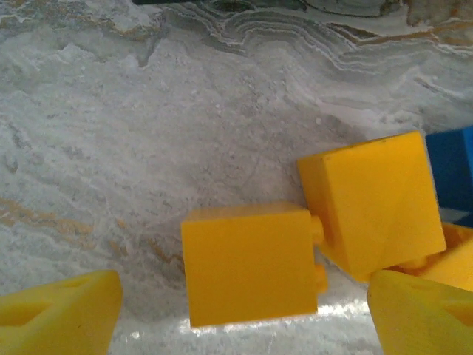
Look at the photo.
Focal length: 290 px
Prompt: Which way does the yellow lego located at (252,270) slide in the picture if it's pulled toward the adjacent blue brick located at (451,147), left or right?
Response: right

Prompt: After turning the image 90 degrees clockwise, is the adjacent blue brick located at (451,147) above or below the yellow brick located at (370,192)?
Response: below

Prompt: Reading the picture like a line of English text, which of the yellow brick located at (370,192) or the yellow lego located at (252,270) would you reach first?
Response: the yellow lego

